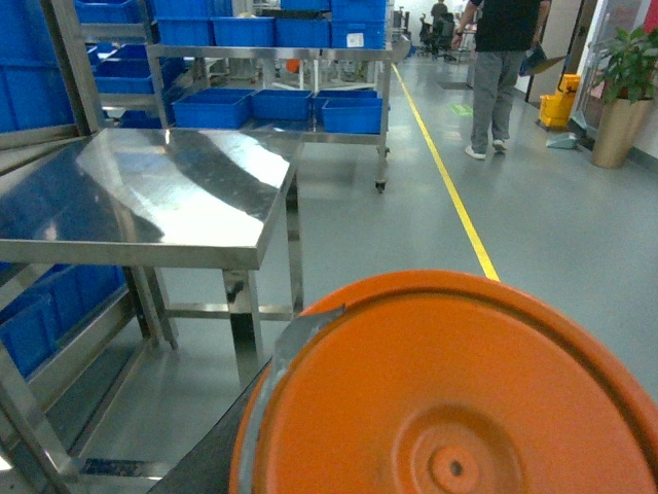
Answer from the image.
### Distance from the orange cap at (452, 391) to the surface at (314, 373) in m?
0.041

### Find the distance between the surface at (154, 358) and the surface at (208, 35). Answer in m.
1.999

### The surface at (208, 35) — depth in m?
2.494

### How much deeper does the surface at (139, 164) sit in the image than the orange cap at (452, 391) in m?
0.755

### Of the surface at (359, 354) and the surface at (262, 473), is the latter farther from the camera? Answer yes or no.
No.

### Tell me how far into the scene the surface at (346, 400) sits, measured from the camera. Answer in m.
0.120

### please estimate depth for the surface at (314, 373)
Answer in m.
0.124

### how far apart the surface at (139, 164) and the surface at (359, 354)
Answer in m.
0.891

